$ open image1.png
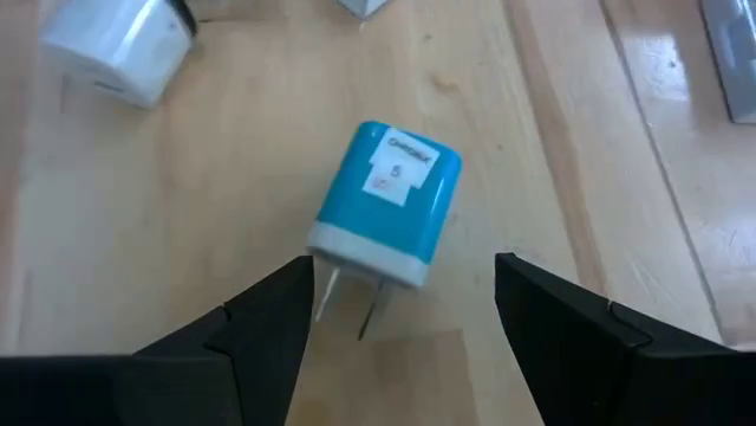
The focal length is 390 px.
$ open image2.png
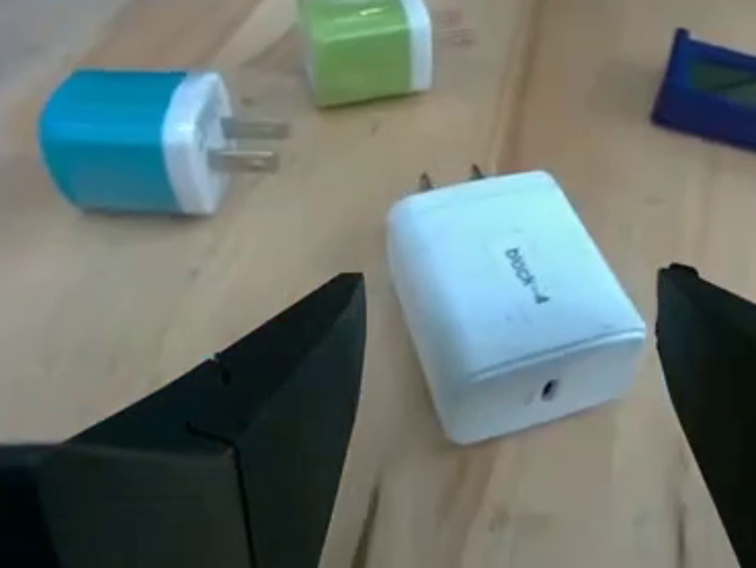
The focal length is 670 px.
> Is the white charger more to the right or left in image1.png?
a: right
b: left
b
